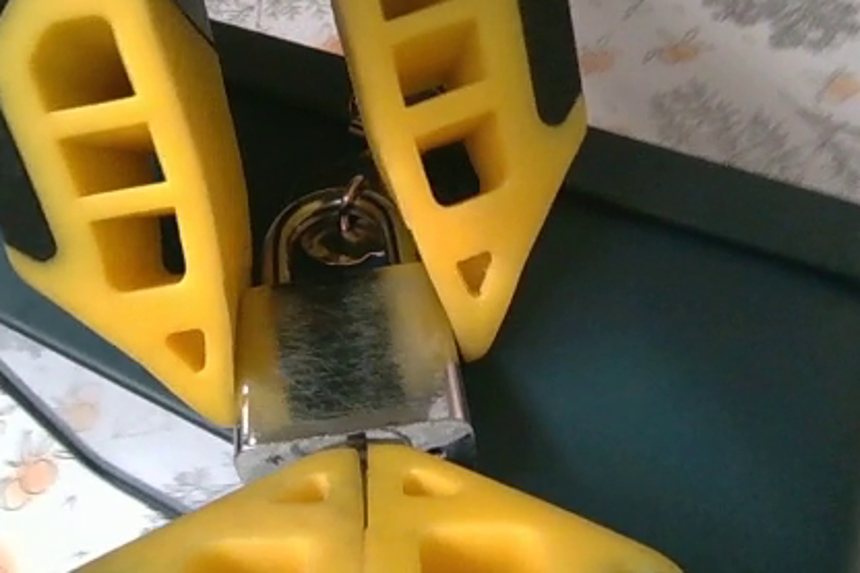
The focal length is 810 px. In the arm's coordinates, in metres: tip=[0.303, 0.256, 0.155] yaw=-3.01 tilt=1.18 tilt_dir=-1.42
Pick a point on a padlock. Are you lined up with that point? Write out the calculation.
Padlock: at (348, 356)
Where the gripper would land, going straight down: below the picture
Error right in the picture ~ -0.002 m
Error up in the picture ~ 0.017 m
Picture right, in the arm's axes = (cos(yaw), sin(yaw)) = (cos(-3.01), sin(-3.01)) = (-0.991, -0.131)
Picture up, in the arm's axes = (-sin(yaw), cos(yaw)) = (0.131, -0.991)
Move = error right * picture right + error up * picture up = -0.002 * (-0.991, -0.131) + 0.017 * (0.131, -0.991) = (0.004, -0.017) m
Goal = tip + move = (0.303, 0.256) + (0.004, -0.017) = (0.307, 0.239) m
Distance to move = sqrt(0.004**2 + (-0.017)**2) = 0.017 m
Lined up (within 0.02 m)? 0.017 < 0.02, so yes
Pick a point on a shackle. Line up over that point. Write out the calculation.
Shackle: at (338, 226)
Where the gripper would land, going straight down: below the picture
Error right in the picture ~ -0.003 m
Error up in the picture ~ 0.045 m
Picture right, in the arm's axes = (cos(yaw), sin(yaw)) = (cos(-3.01), sin(-3.01)) = (-0.991, -0.131)
Picture up, in the arm's axes = (-sin(yaw), cos(yaw)) = (0.131, -0.991)
Move = error right * picture right + error up * picture up = -0.003 * (-0.991, -0.131) + 0.045 * (0.131, -0.991) = (0.009, -0.044) m
Goal = tip + move = (0.303, 0.256) + (0.009, -0.044) = (0.312, 0.212) m
Distance to move = sqrt(0.009**2 + (-0.044)**2) = 0.045 m
Lined up before moving (within 0.02 m)? 0.045 >= 0.02, so no
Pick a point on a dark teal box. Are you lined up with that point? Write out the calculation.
Dark teal box: at (720, 346)
Where the gripper would land, going straight down: below the picture
Error right in the picture ~ 0.053 m
Error up in the picture ~ 0.023 m
Picture right, in the arm's axes = (cos(yaw), sin(yaw)) = (cos(-3.01), sin(-3.01)) = (-0.991, -0.131)
Picture up, in the arm's axes = (-sin(yaw), cos(yaw)) = (0.131, -0.991)
Move = error right * picture right + error up * picture up = 0.053 * (-0.991, -0.131) + 0.023 * (0.131, -0.991) = (-0.050, -0.030) m
Goal = tip + move = (0.303, 0.256) + (-0.050, -0.030) = (0.253, 0.226) m
Distance to move = sqrt((-0.050)**2 + (-0.030)**2) = 0.058 m
Lined up (within 0.02 m)? 0.058 >= 0.02, so no
